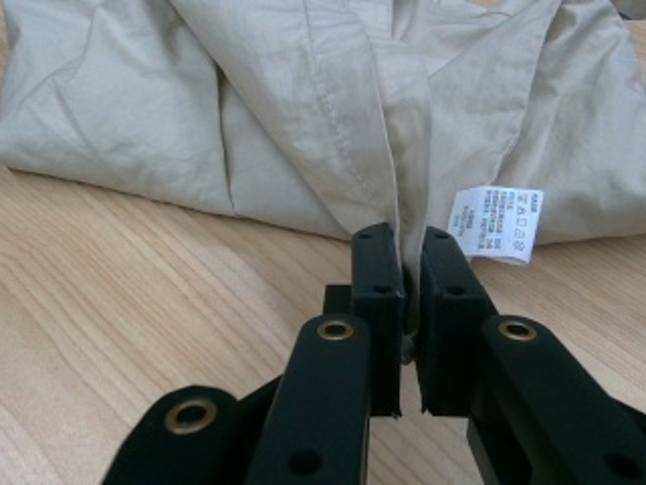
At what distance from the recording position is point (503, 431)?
2.70 inches

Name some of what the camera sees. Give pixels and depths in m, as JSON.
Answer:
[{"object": "care label", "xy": [495, 223], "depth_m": 0.139}]

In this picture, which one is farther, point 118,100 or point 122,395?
point 118,100

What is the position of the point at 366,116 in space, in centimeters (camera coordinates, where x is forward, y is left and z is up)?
(11.7, -1.2, 3.4)

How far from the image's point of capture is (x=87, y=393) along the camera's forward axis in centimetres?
14.4

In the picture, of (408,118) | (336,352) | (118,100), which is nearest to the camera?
(336,352)

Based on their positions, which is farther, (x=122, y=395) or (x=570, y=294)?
(x=570, y=294)

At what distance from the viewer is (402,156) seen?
0.384ft

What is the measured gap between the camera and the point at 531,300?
6.51 inches

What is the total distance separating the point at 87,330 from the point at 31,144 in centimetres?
8.3

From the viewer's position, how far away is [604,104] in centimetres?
16.8

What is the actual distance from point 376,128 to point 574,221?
10.3 centimetres

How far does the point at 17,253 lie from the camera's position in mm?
175

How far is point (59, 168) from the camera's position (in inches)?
7.33

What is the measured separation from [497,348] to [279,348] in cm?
9.8

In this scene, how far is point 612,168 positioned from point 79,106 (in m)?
0.21

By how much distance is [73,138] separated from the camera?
7.12 inches

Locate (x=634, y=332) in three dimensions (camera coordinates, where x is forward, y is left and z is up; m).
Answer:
(0.157, -0.118, -0.034)
